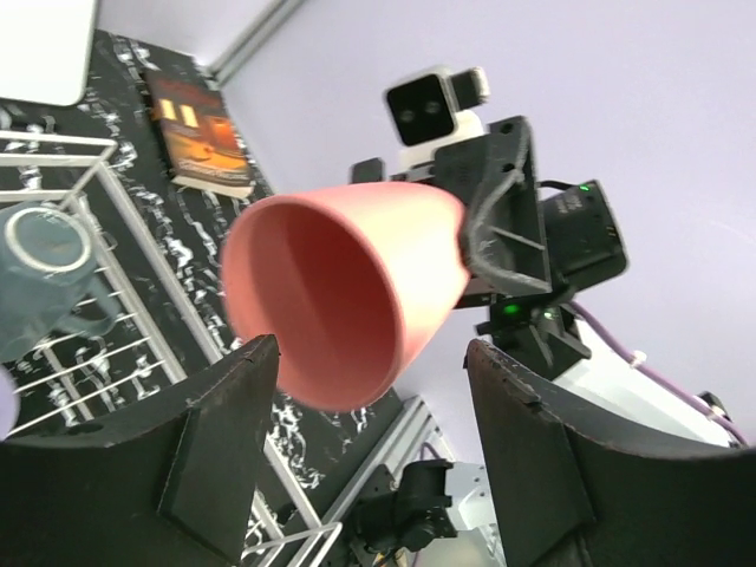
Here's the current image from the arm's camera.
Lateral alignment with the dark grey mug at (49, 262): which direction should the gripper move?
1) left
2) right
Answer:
1
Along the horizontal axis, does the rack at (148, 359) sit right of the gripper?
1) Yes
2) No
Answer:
2
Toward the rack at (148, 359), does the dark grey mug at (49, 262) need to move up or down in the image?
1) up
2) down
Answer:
2
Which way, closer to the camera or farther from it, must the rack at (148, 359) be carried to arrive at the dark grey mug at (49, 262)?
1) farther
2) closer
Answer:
2
